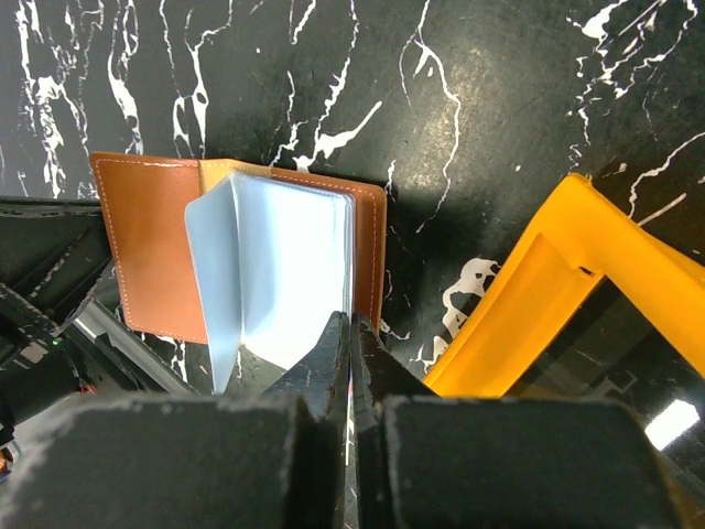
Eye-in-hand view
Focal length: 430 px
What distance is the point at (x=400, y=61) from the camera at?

Approximately 15.1cm

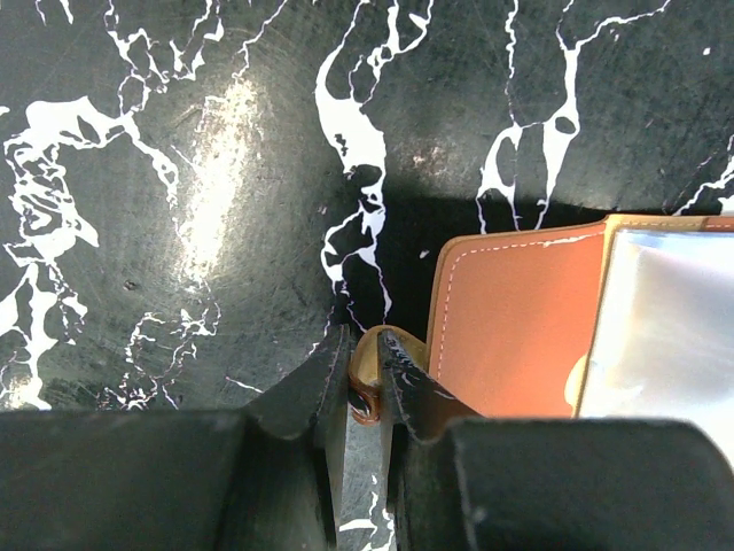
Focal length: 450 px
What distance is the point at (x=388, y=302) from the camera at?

Approximately 15.1cm

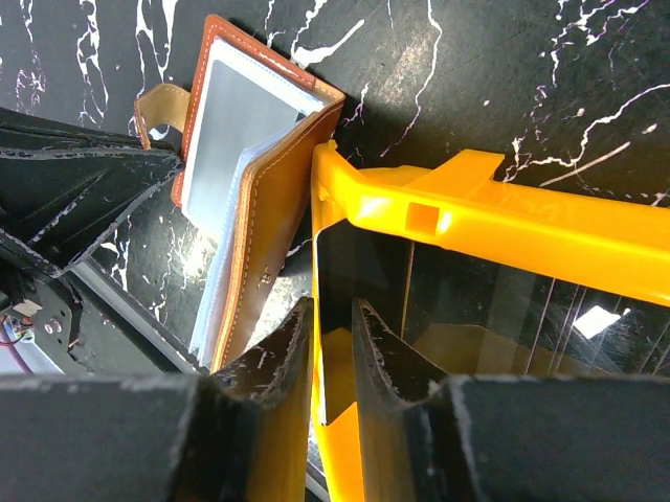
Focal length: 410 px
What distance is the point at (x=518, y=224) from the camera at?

Approximately 9.3cm

